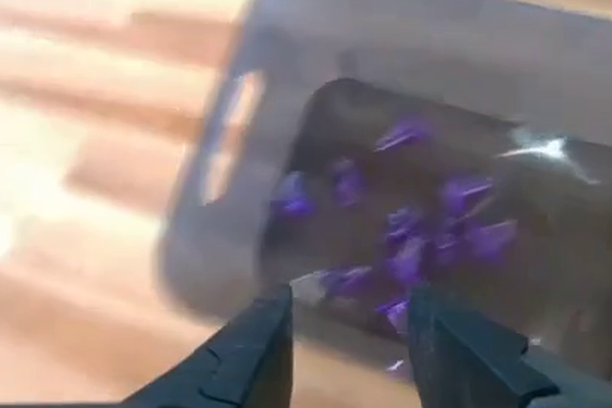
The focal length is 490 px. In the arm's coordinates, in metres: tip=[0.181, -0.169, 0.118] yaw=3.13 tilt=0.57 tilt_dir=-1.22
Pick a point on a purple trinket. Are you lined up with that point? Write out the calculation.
Purple trinket: at (412, 129)
Going straight down, the gripper lands at: (393, 304)
Error right in the picture ≈ 0.012 m
Error up in the picture ≈ 0.088 m
Picture right, in the arm's axes = (cos(yaw), sin(yaw)) = (cos(3.13), sin(3.13)) = (-1.000, 0.012)
Picture up, in the arm's axes = (-sin(yaw), cos(yaw)) = (-0.012, -1.000)
Move = error right · picture right + error up · picture up = 0.012 · (-1.000, 0.012) + 0.088 · (-0.012, -1.000) = (-0.013, -0.088) m
Target = tip + move = (0.181, -0.169) + (-0.013, -0.088) = (0.168, -0.257) m
Distance to move = √((-0.013)² + (-0.088)²) = 0.089 m
Lined up (within 0.02 m)? 0.089 ≥ 0.02, so no
